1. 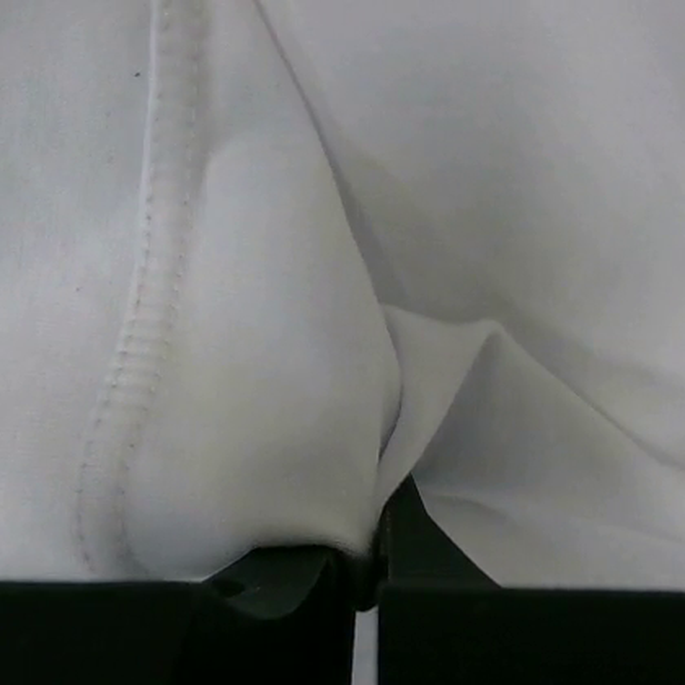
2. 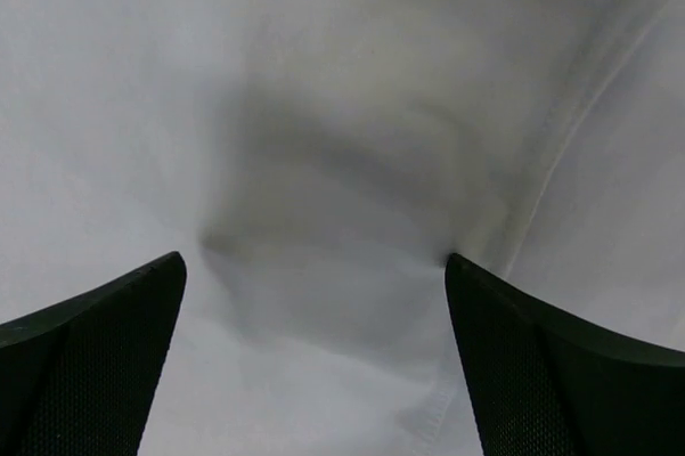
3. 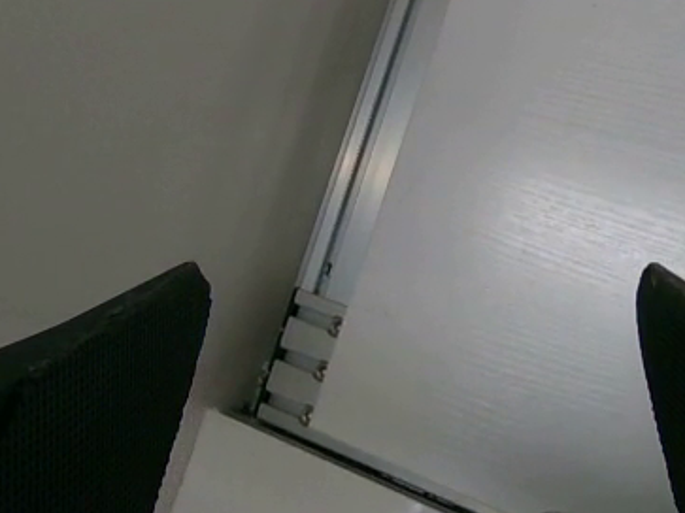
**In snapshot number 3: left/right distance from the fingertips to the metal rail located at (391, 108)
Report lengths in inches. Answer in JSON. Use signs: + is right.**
{"right_in": -1.3}

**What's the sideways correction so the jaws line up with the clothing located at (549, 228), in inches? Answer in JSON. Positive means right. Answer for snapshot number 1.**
{"right_in": 1.5}

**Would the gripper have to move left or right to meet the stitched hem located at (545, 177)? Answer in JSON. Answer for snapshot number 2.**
{"value": "right"}

